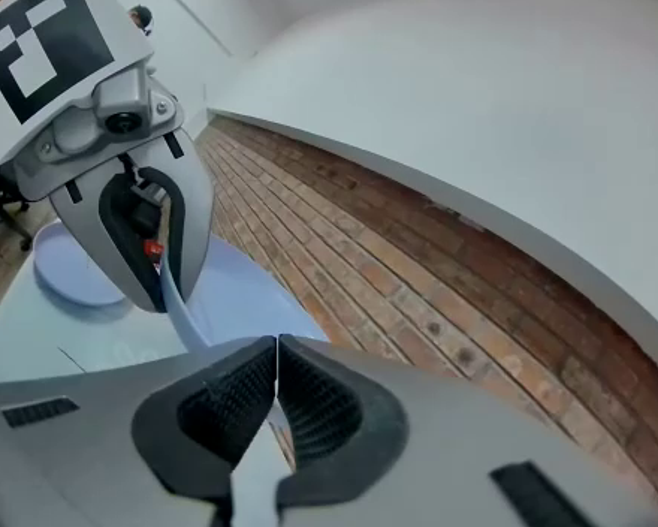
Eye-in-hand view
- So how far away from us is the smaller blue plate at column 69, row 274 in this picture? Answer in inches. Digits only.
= 11.9
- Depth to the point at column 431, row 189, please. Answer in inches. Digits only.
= 20.7
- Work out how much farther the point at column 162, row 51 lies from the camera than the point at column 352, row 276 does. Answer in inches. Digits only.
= 32.3
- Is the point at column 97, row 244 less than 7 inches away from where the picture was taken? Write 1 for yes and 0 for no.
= 1
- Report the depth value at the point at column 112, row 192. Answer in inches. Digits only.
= 3.4
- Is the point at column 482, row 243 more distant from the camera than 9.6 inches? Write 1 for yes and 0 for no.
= 1
